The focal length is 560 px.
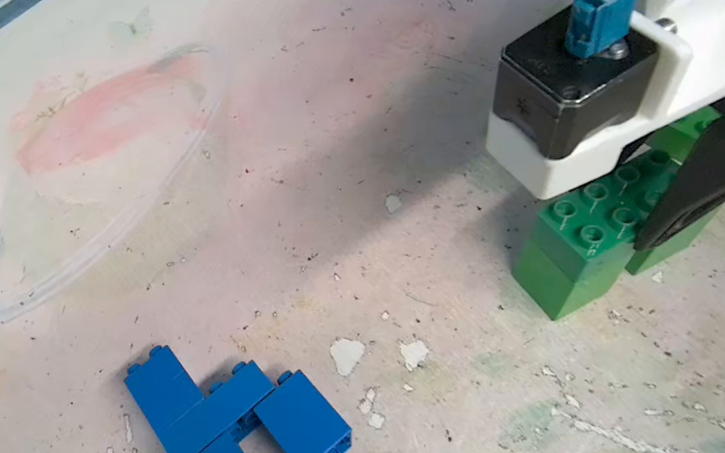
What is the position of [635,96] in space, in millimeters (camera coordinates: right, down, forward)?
(73, -35, 199)

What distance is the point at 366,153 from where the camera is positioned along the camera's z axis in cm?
39.9

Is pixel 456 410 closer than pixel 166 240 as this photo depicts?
Yes

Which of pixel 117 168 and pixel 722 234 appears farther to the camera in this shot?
pixel 117 168

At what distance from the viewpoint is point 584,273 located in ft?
0.998

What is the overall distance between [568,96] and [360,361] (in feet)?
0.613

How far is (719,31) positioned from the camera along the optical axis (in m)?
0.215

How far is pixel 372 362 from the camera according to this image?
32.9 cm

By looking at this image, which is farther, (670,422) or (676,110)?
(670,422)

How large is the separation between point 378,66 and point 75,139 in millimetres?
237

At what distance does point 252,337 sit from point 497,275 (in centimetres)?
14.1

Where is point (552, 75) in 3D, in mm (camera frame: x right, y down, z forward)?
(49, -39, 186)

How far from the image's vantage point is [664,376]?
332mm

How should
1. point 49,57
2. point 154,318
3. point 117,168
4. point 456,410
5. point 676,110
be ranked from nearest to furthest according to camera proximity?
point 676,110
point 456,410
point 154,318
point 117,168
point 49,57

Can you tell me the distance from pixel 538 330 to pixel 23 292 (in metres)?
0.317

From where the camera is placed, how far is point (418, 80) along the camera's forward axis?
1.408ft

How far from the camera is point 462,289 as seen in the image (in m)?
0.351

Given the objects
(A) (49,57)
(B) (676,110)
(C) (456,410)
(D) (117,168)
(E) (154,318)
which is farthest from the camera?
(A) (49,57)

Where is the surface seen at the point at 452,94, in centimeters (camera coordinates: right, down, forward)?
(5.3, -8.2, 42.1)

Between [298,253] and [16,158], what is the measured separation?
0.248m

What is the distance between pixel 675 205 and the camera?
0.276 metres

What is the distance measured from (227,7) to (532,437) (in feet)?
1.208

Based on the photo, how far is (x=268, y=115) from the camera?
0.417 metres
